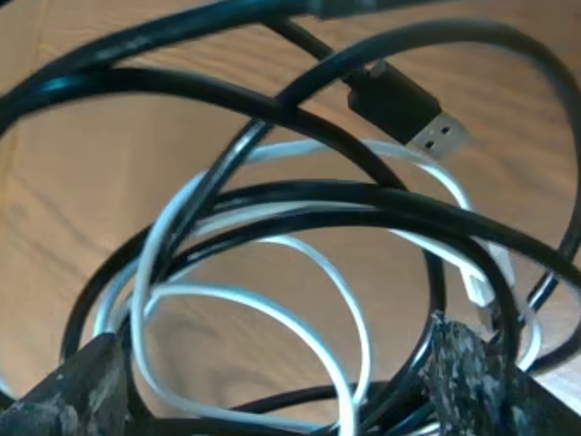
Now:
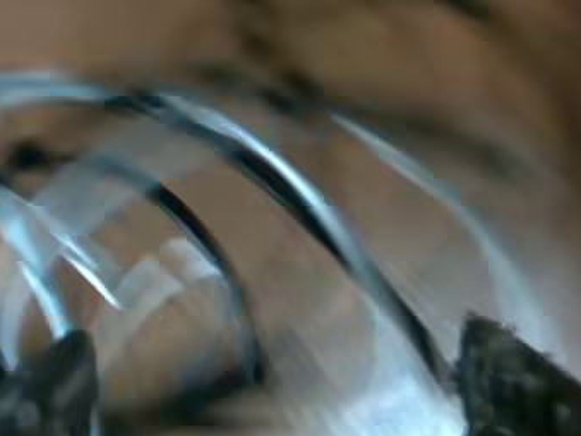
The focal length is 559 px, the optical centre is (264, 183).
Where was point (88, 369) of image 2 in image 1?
on the gripper
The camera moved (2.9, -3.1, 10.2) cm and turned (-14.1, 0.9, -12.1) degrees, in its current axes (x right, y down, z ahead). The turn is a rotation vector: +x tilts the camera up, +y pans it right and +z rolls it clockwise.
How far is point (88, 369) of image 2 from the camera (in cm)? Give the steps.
Same point in image 1: it moves with the camera, so can't triangulate
Estimated depth ≈ 9.5 cm
